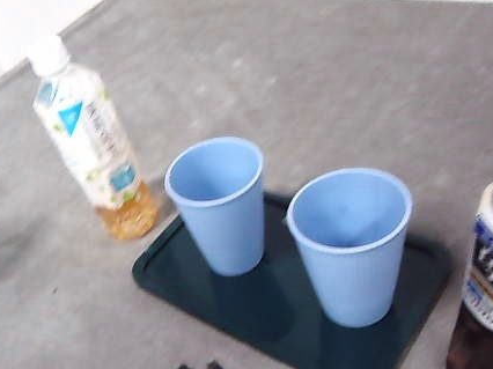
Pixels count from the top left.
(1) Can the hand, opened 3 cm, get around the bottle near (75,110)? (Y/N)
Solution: N
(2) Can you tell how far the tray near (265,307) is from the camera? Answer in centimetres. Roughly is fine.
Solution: I'd say 46 cm.
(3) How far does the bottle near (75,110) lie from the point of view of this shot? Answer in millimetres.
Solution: That's 460 mm.
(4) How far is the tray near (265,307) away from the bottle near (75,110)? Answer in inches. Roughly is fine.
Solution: They're about 9 in apart.
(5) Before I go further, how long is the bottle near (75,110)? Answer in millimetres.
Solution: 212 mm or so.
